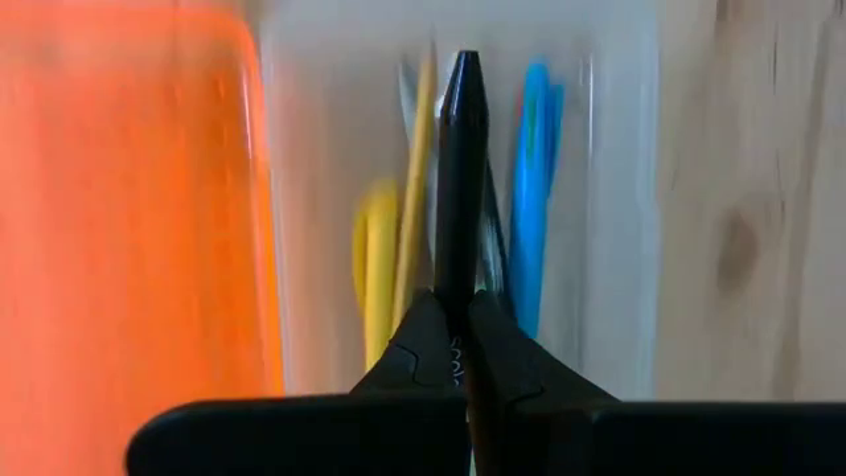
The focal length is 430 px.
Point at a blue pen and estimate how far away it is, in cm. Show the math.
Position in the image: (538, 139)
Edge pixels: (512, 198), (547, 201)
Apparent span = sqrt((547 - 512)^2 + (201 - 198)^2) = 35 px
Physical span: about 1.4 cm
Depth = focal length * physical span / apparent span = 430 * 1.4 / 35 = 17.2 cm
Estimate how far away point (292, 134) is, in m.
0.167
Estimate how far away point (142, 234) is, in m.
0.173
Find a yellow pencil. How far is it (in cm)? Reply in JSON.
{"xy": [424, 123], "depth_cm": 16.6}
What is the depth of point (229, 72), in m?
0.164
